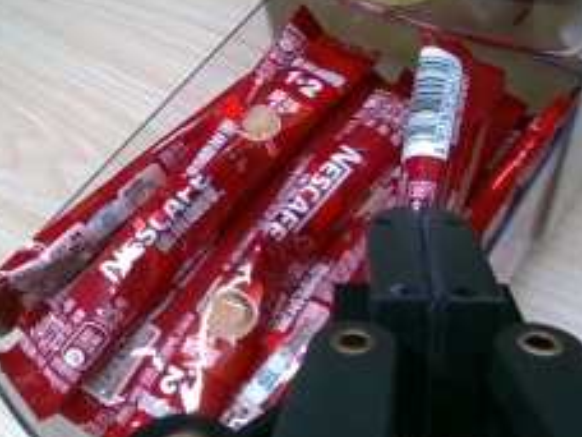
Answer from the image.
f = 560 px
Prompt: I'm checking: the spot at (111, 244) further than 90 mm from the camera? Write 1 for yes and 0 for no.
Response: 1

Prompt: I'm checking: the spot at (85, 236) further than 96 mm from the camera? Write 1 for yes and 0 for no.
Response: 1

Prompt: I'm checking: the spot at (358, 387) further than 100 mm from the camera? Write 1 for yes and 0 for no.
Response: 0

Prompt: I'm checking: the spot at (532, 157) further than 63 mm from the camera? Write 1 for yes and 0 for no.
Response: 1

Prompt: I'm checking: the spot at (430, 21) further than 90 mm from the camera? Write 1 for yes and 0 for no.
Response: 1

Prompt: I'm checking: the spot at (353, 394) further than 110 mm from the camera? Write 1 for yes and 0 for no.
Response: 0

